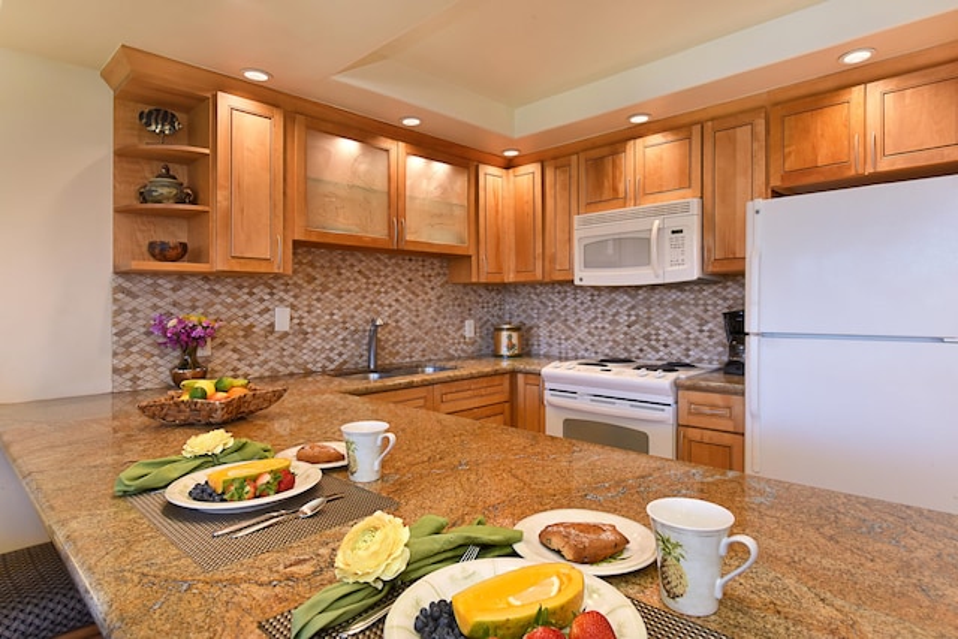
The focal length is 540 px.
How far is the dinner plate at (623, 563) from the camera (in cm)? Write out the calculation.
Endpoints: (514, 526), (656, 555)
Physical size ~ 21.1 cm
Apparent size = sqrt((656 - 514)**2 + (555 - 526)**2) = 145 px
Depth = focal length * physical size / apparent size = 540 * 21.1 / 145 = 78.6 cm
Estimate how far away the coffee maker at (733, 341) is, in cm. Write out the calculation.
Endpoints: (734, 309), (734, 375)
Physical size ~ 33.8 cm
Apparent size = 375 - 309 = 66 px
Depth = focal length * physical size / apparent size = 540 * 33.8 / 66 = 276.5 cm
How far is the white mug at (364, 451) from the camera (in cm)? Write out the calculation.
Endpoints: (368, 420), (368, 482)
Physical size ~ 13.0 cm
Apparent size = 482 - 420 = 62 px
Depth = focal length * physical size / apparent size = 540 * 13.0 / 62 = 113.2 cm
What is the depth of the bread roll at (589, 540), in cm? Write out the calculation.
Endpoints: (539, 542), (629, 542)
Physical size ~ 12.4 cm
Apparent size = 629 - 539 = 90 px
Depth = focal length * physical size / apparent size = 540 * 12.4 / 90 = 74.4 cm
